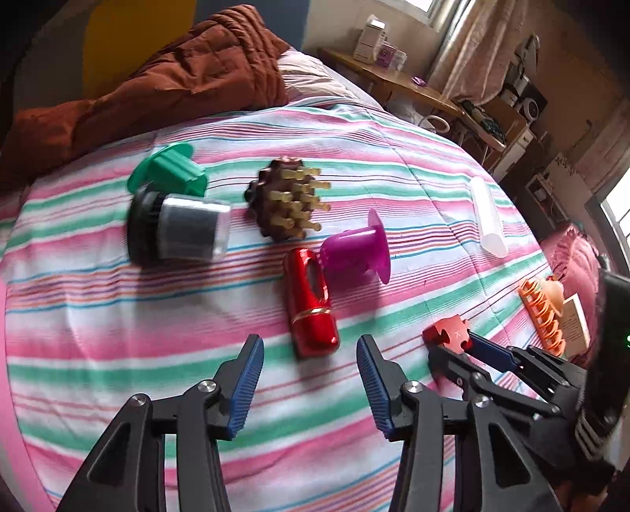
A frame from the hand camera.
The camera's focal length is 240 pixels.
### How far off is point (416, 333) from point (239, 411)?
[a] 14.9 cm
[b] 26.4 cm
a

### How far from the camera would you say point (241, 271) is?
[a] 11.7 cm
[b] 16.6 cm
b

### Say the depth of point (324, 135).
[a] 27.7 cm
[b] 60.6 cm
a

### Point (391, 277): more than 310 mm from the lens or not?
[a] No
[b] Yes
a

